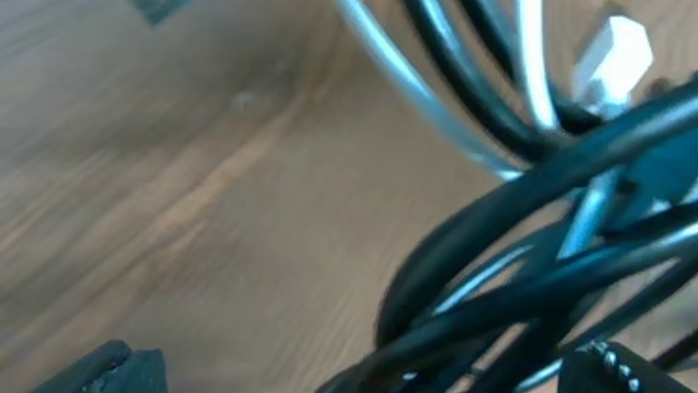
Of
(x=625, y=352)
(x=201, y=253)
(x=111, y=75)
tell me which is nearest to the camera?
(x=625, y=352)

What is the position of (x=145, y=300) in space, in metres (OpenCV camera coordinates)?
(-0.111, 0.056, 0.338)

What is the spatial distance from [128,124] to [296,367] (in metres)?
0.204

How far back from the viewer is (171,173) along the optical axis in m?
0.395

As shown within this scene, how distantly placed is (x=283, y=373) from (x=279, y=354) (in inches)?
0.42

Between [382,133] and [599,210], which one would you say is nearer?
[599,210]

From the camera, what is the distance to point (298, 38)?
51.4cm

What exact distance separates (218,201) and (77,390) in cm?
31.4

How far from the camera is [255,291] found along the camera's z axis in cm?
35.5

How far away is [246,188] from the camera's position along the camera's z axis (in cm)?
40.1

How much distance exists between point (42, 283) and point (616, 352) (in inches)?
12.45

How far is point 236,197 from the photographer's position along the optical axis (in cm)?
39.4

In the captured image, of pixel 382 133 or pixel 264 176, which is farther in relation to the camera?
pixel 382 133

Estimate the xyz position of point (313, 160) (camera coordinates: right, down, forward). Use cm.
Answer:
(-2.5, -2.6, 42.9)

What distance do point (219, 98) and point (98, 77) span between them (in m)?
0.087

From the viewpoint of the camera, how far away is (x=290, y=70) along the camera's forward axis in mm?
485

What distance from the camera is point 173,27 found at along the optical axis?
48.9cm

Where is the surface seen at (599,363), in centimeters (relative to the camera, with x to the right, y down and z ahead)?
(3.9, 2.6, 9.5)

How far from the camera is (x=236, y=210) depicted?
1.272ft

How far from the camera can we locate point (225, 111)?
44.1 centimetres

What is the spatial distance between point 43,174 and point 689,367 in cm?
42.0

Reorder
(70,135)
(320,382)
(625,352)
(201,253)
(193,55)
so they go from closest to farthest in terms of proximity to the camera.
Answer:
(625,352)
(320,382)
(201,253)
(70,135)
(193,55)

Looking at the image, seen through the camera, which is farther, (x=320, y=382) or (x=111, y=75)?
(x=111, y=75)
